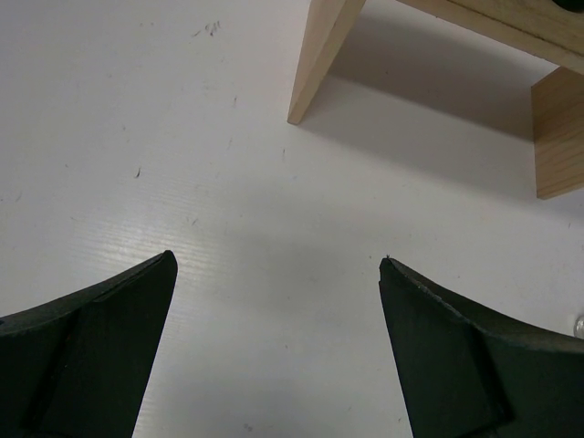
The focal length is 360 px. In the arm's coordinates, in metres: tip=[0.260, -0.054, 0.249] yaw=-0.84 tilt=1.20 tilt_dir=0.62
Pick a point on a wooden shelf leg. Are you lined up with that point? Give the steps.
Wooden shelf leg: pixel (331, 20)
Spot straight below the gripper: (220, 304)
Offset right in the picture ≈ 0.062 m
Offset up in the picture ≈ 0.229 m
Picture right, in the arm's axes = (cos(yaw), sin(yaw)) = (cos(-0.84), sin(-0.84)) = (0.667, -0.745)
Picture up, in the arm's axes = (-sin(yaw), cos(yaw)) = (0.745, 0.667)
Move = offset right × picture right + offset up × picture up = 0.062 × (0.667, -0.745) + 0.229 × (0.745, 0.667) = (0.212, 0.107) m
Target = tip + move = (0.260, -0.054) + (0.212, 0.107) = (0.472, 0.053) m
Distance to move = √(0.212² + 0.107²) = 0.237 m
Lined up (within 0.02 m)? 0.237 ≥ 0.02, so no
